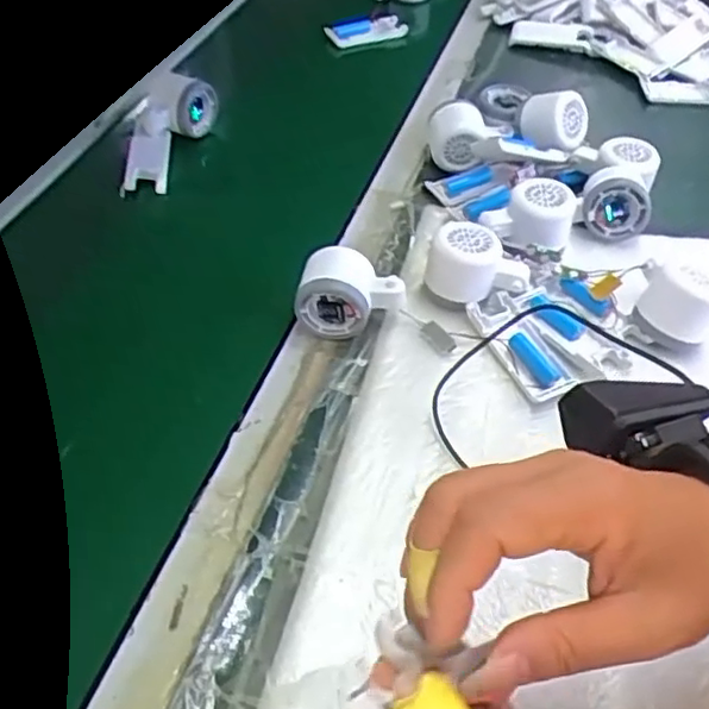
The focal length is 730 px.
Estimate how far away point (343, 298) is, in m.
0.558
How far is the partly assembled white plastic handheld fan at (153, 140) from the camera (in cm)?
76.5
